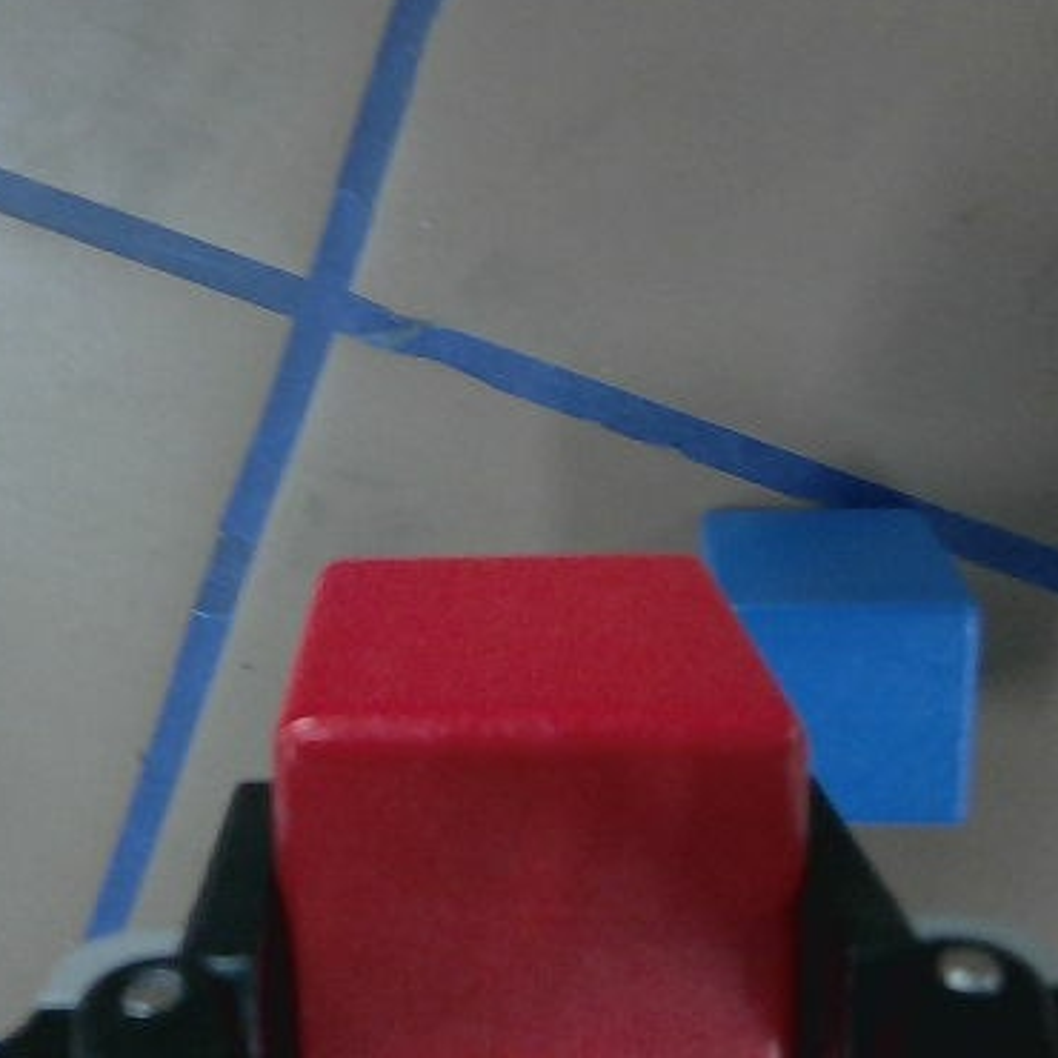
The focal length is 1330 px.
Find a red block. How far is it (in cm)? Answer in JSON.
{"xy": [541, 756], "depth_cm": 13.0}
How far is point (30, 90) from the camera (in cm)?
29.7
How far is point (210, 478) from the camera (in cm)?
31.8
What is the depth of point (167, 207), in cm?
30.1
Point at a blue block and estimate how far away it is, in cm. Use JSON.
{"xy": [859, 613], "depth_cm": 25.4}
